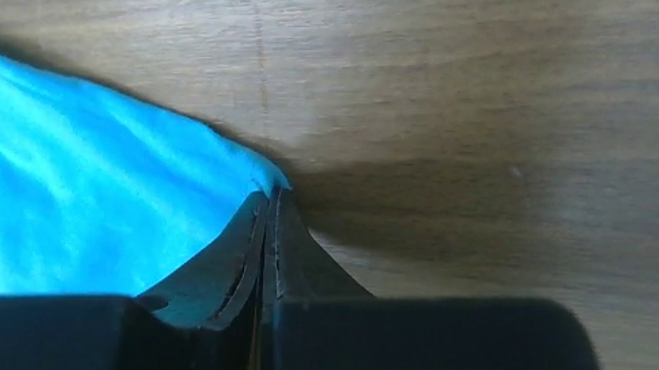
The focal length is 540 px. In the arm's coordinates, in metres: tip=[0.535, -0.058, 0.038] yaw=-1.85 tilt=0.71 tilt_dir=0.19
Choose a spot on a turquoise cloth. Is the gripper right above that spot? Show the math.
Turquoise cloth: pixel (8, 176)
Going straight down, the gripper lands at: (275, 199)
Error right in the picture ≈ -0.095 m
Error up in the picture ≈ -0.001 m
Picture right, in the arm's axes = (cos(yaw), sin(yaw)) = (cos(-1.85), sin(-1.85)) = (-0.276, -0.961)
Picture up, in the arm's axes = (-sin(yaw), cos(yaw)) = (0.961, -0.276)
Move = error right × picture right + error up × picture up = -0.095 × (-0.276, -0.961) + (-0.001) × (0.961, -0.276) = (0.025, 0.092) m
Target = tip + move = (0.535, -0.058) + (0.025, 0.092) = (0.560, 0.034) m
Distance to move = √(0.025² + 0.092²) = 0.095 m
Lined up (within 0.02 m)? 0.095 ≥ 0.02, so no
